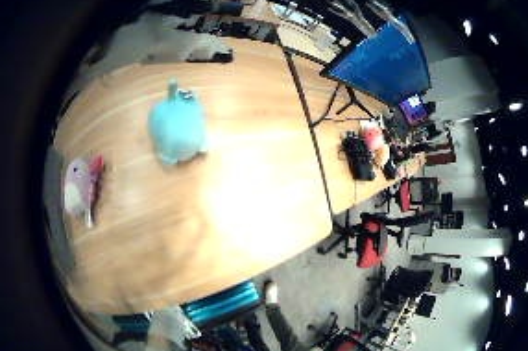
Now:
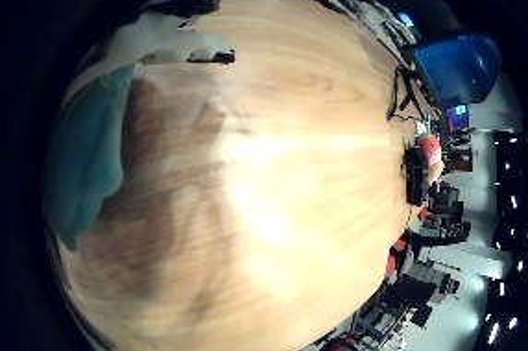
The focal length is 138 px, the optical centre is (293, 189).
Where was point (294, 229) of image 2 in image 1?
[249, 167]
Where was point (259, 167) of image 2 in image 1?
[235, 144]
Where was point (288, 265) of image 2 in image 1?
[247, 183]
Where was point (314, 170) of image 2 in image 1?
[256, 146]
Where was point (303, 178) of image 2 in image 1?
[252, 148]
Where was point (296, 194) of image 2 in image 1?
[249, 154]
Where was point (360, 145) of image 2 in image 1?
[282, 136]
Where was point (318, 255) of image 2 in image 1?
[262, 182]
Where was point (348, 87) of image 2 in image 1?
[275, 111]
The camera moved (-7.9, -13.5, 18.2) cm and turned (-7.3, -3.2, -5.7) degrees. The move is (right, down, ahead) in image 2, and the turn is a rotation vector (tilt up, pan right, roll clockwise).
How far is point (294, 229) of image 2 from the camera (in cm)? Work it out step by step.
Same point in image 1: (249, 167)
Lens distortion: small
With the camera's turn undone = (249, 167) rotated by (7.3, 3.2, 5.7) degrees = (259, 145)
Parallax in y = 145 − 229 = -84 px
Pixels from centre = 145 − 189 = -44 px
Depth = (focal length × move down − pixels from centre × move ahead) ÷ parallax = (138 × (-13.5) − (-44) × 18.2) ÷ (-84) = (-1863 − (-800.8)) ÷ (-84) = -1062.2 ÷ (-84) = 12.6 cm
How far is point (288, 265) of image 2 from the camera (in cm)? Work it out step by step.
Same point in image 1: (247, 183)
Lens distortion: too large to triangulate
Depth ≈ 12.3 cm
